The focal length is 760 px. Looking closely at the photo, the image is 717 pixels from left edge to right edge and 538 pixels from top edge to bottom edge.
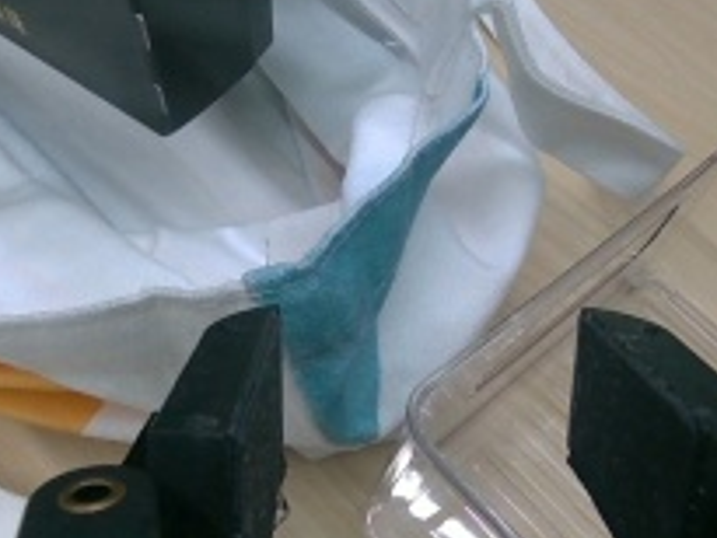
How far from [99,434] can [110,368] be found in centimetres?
4.4

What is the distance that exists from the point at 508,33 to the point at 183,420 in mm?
154

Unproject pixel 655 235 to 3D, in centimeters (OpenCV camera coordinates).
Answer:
(9.1, -1.0, 23.2)

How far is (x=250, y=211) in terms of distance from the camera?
26.7 cm

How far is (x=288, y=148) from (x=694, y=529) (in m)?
0.235

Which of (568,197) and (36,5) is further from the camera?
(568,197)

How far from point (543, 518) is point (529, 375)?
0.048 m

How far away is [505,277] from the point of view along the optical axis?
0.201 metres

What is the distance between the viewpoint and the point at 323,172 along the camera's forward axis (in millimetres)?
278

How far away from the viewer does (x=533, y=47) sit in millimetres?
336

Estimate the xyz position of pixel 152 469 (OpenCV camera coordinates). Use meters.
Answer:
(-0.020, 0.019, 0.071)

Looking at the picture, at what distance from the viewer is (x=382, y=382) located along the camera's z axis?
177mm

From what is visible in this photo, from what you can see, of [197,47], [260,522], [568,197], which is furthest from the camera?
[568,197]

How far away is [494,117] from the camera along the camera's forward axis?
243 mm

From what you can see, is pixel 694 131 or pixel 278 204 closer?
pixel 278 204

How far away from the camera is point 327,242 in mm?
141

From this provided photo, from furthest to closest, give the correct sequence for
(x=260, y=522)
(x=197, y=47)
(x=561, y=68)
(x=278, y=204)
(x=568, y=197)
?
(x=561, y=68) > (x=568, y=197) > (x=278, y=204) > (x=197, y=47) > (x=260, y=522)

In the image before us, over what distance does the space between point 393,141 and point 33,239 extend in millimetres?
106

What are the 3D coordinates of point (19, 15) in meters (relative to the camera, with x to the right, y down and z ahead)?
(-0.091, -0.068, 0.208)

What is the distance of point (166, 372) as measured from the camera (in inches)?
6.29

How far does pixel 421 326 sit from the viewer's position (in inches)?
7.36

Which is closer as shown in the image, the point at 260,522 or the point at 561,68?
the point at 260,522

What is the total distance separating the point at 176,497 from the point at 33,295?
0.155 metres
